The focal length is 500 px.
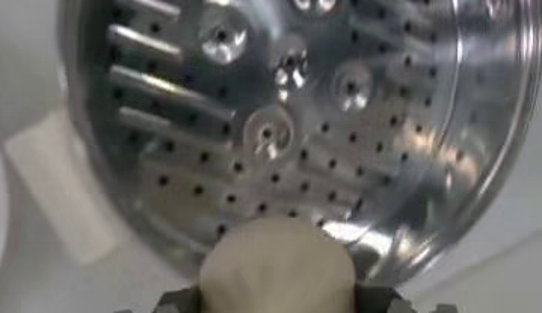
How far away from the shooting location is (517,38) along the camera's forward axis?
0.322 metres

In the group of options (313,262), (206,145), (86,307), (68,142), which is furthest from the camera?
(86,307)

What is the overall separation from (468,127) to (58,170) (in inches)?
10.37

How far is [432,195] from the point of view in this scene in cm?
34.9

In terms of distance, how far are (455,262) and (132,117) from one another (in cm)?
43.8

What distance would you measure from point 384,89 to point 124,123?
17.6cm

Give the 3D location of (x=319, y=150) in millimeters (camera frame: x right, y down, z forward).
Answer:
(33, -4, 346)

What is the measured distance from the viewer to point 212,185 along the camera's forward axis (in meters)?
0.325

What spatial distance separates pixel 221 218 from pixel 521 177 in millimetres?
432

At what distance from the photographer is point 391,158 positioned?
1.167 ft

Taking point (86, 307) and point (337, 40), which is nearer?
point (337, 40)

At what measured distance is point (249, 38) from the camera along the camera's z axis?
0.325 meters

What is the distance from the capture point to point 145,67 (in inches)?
12.02

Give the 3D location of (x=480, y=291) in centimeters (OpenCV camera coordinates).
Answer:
(25.7, 16.5, 60.4)

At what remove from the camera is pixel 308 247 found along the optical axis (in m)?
0.226

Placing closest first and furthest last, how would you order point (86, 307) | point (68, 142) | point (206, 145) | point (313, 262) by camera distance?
point (313, 262), point (68, 142), point (206, 145), point (86, 307)

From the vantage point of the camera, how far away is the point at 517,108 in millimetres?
321

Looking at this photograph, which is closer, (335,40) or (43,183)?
(43,183)

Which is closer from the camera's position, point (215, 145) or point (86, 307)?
point (215, 145)

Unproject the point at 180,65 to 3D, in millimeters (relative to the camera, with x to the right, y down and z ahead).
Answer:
(-56, -56, 313)

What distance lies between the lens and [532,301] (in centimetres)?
63.0

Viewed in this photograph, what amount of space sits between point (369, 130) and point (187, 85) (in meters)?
0.128

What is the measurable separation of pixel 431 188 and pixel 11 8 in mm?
366
